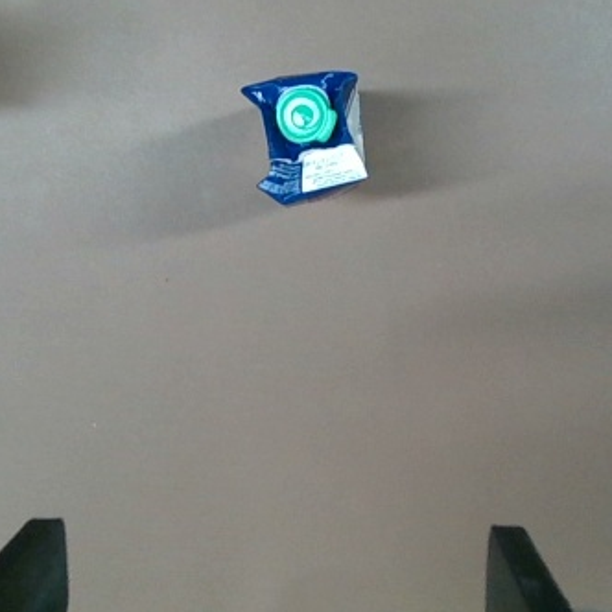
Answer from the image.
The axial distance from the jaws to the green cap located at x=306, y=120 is 26 centimeters.
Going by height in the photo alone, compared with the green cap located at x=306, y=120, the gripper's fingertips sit lower.
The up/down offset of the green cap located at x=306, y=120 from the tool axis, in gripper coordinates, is 14 centimeters up.
